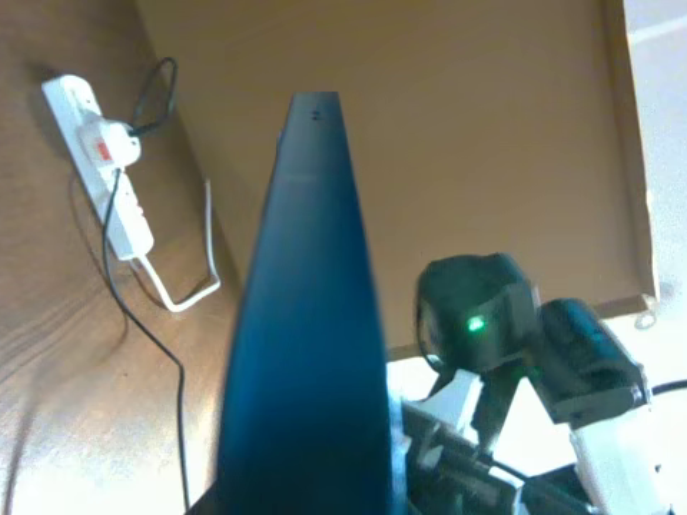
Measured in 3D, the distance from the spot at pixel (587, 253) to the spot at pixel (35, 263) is thirty-six inches.
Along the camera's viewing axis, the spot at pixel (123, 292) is twenty inches out.
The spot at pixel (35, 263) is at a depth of fifteen inches.
